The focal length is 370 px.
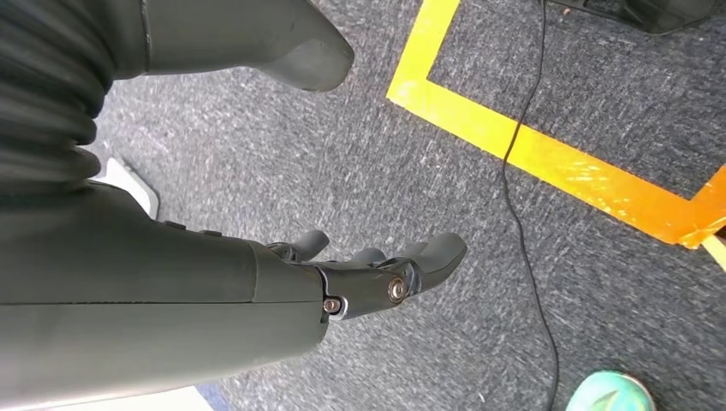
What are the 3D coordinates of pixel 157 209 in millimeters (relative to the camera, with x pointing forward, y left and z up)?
(1290, 717, 3)

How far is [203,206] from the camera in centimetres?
113.6

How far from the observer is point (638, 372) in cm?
56.7

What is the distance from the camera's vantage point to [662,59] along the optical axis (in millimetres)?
489

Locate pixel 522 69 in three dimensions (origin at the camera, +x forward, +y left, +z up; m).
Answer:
(0.585, -0.257, 0.224)

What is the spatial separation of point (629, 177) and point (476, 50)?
31.0cm

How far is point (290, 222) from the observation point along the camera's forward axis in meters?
0.937

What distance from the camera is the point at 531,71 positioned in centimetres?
57.8

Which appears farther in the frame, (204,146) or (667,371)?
(204,146)

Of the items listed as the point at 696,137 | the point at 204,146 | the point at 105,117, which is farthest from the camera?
the point at 105,117

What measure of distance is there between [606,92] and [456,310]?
0.449 m

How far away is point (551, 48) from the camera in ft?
1.828

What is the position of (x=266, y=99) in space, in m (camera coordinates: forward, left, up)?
(0.915, 0.236, 0.274)

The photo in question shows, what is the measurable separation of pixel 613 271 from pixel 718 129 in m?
0.231

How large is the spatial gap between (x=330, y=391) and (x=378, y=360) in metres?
0.203

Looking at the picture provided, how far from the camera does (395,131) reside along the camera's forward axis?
0.731 metres

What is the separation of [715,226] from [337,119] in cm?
64.9

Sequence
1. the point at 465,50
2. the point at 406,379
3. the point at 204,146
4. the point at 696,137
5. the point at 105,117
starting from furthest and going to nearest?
the point at 105,117, the point at 204,146, the point at 406,379, the point at 465,50, the point at 696,137

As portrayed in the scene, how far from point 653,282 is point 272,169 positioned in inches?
31.45

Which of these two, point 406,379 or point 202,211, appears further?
point 202,211

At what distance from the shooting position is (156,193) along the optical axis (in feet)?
4.188

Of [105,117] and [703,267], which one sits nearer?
[703,267]

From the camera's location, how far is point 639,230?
535 millimetres
